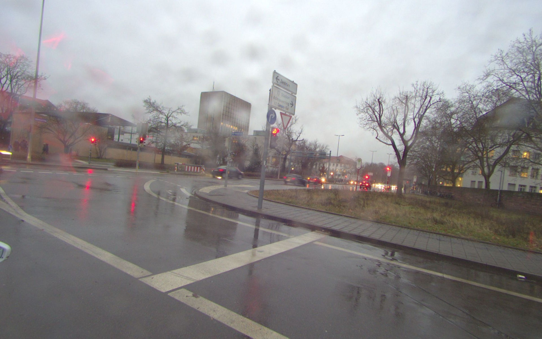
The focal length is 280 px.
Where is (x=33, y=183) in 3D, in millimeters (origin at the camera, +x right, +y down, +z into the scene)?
(-9113, 245, 10626)

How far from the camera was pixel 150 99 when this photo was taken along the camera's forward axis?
5024cm

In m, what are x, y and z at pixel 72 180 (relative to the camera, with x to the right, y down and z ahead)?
(-9.20, 0.17, 12.84)

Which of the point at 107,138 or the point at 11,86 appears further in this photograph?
the point at 107,138

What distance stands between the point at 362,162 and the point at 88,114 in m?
36.8

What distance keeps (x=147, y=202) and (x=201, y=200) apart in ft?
10.1

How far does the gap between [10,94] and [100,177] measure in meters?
5.95

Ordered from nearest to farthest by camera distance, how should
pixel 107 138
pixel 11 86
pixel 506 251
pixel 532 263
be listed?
pixel 532 263
pixel 506 251
pixel 11 86
pixel 107 138

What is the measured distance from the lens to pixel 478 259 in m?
6.94

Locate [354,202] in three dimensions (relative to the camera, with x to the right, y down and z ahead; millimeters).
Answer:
(3978, 1165, 13391)

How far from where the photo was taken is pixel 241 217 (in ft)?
30.2

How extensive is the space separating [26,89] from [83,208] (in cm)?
631

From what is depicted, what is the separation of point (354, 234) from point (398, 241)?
4.03ft

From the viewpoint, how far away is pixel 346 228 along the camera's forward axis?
9.00m

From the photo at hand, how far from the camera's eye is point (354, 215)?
11448mm

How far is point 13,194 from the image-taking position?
1025cm

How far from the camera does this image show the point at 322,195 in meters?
17.4

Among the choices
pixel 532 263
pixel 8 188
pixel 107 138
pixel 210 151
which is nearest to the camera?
pixel 532 263

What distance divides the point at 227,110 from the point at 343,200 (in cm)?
798

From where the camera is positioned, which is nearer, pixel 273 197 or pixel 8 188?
pixel 8 188

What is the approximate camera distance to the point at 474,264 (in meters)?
6.74

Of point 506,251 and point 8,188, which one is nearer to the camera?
point 506,251

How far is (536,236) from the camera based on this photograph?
9924 mm
